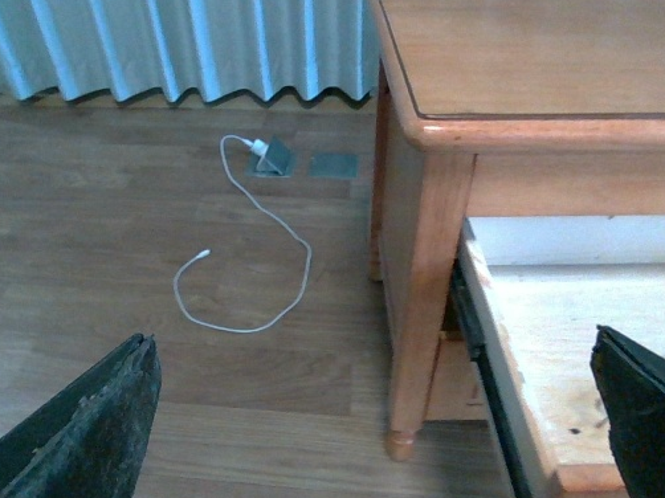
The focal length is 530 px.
Query: Is pixel (345, 486) farther from the camera than the drawer at (555, 333), or is it the other way around?
Result: Pixel (345, 486)
Query: Which is more close to camera, pixel (305, 462) or pixel (54, 11)?
Result: Pixel (305, 462)
Query: For the log: distance between the drawer at (555, 333) and pixel (164, 64)? I need it in m.
Result: Around 1.44 m
Query: Depth reading at pixel (164, 64)? I need it in m.
Result: Around 1.57 m
Query: Give the depth of pixel (196, 219) relative to the camera. I need it in m.
Result: Around 1.19 m
Query: Where along the depth axis is pixel (235, 123), counting from the camera? I need it in m.
Result: Around 1.58 m
Query: Quick one: depth of pixel (153, 166)? I need it in m.
Result: Around 1.38 m
Query: Report the point-to-point distance between pixel (54, 11) and pixel (235, 123). I need it in m.
Result: Around 0.60 m
